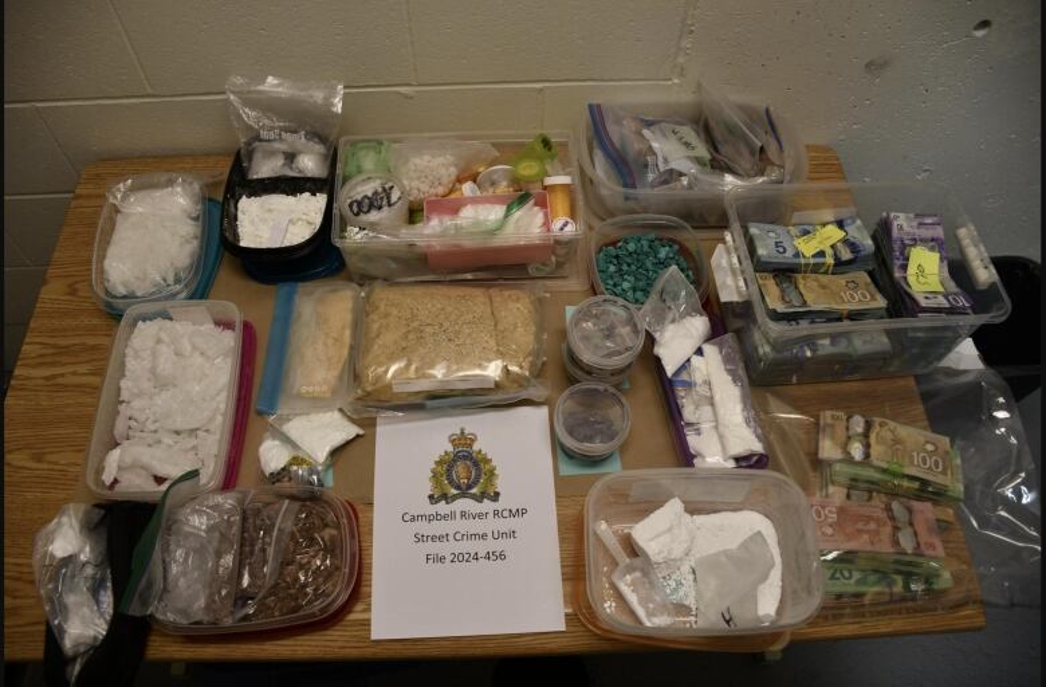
Comparing the spot at pixel <291, 242> with the spot at pixel <479, 591>, the nearer to the camera is the spot at pixel <479, 591>.
The spot at pixel <766, 557> has a depth from the camera of 82 centimeters.
The distance from the clear plastic container at <866, 334> to the spot at pixel <291, 242> is 73 centimeters.
